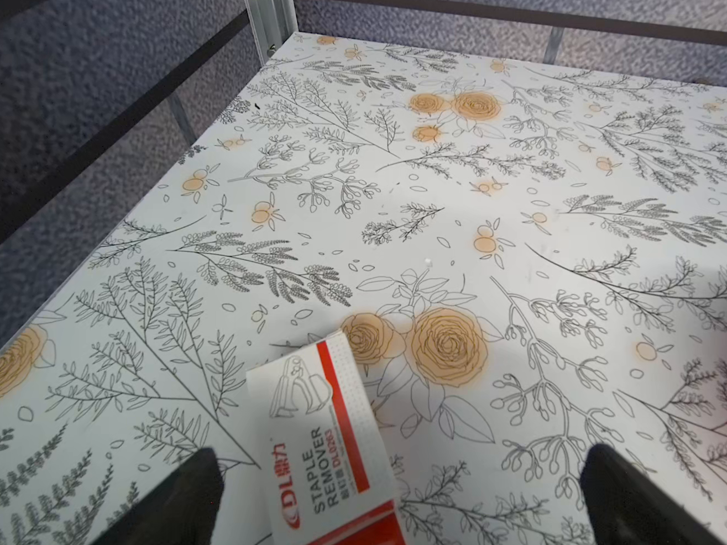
the red-and-white box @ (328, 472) height off gripper centerline, wrist view:
Down 3 cm
end effector lateral offset to the red-and-white box:
Left 2 cm
approach-axis distance from fingertips to the red-and-white box:
2 cm
